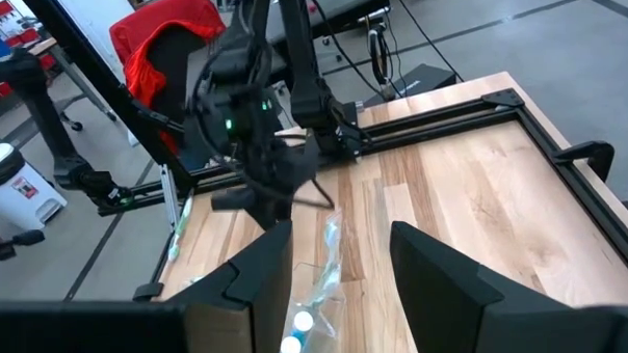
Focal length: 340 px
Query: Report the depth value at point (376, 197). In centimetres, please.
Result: Roughly 62.1 cm from the viewpoint.
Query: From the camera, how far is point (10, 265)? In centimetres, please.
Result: Around 236.4 cm.
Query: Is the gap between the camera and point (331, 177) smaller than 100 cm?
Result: yes
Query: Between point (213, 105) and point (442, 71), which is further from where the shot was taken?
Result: Probably point (442, 71).
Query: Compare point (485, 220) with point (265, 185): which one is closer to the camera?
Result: It's point (265, 185).
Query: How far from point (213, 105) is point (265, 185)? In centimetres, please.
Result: ~12.0 cm
